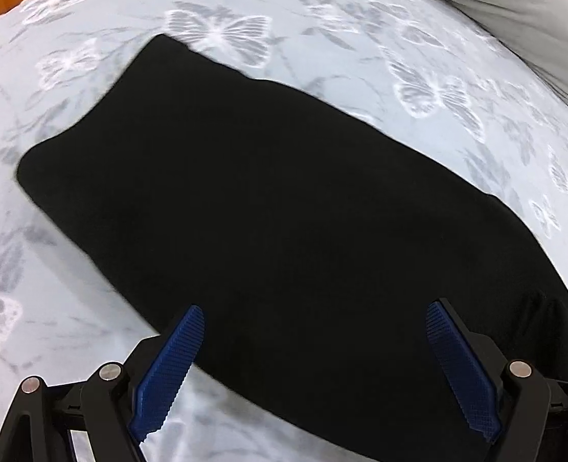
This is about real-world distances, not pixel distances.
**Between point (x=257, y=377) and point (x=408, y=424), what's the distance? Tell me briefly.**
The distance separating point (x=257, y=377) and point (x=408, y=424) is roughly 9.0 cm.

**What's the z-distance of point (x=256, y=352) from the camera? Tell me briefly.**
The z-distance from the camera to point (x=256, y=352) is 15.0 cm.

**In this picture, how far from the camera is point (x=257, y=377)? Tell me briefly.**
In camera coordinates, point (x=257, y=377) has a depth of 14.7 cm.

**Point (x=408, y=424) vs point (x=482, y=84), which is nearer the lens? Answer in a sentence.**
Comparing point (x=408, y=424) and point (x=482, y=84), the smaller distance from the camera belongs to point (x=408, y=424).

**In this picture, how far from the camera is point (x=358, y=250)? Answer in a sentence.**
The distance between the camera and point (x=358, y=250) comes out to 18.0 cm.

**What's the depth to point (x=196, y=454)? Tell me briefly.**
The camera is separated from point (x=196, y=454) by 13.2 cm.

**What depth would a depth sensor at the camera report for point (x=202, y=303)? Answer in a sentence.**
In this image, the depth of point (x=202, y=303) is roughly 15.3 cm.

